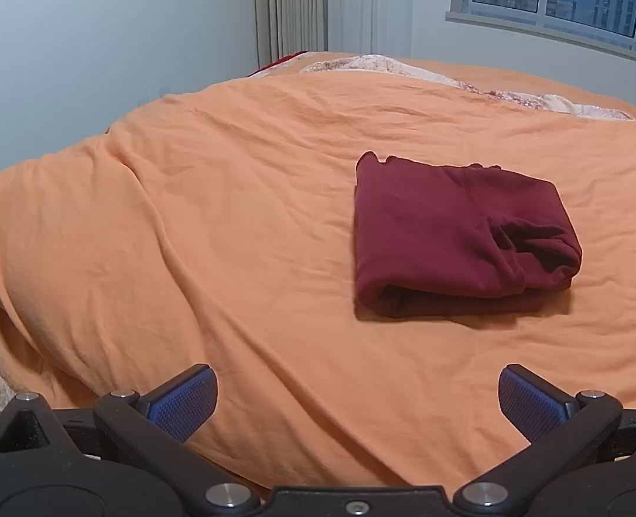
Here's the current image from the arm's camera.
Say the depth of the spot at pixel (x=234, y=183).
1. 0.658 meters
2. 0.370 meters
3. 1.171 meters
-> 1.
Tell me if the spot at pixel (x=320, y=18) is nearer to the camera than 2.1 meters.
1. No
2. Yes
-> 1.
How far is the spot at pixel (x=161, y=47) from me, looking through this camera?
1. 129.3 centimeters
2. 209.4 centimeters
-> 2.
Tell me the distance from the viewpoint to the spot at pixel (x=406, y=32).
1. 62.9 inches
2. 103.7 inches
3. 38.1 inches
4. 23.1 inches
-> 2.
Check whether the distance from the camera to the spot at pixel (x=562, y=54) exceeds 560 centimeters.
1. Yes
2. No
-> 2.
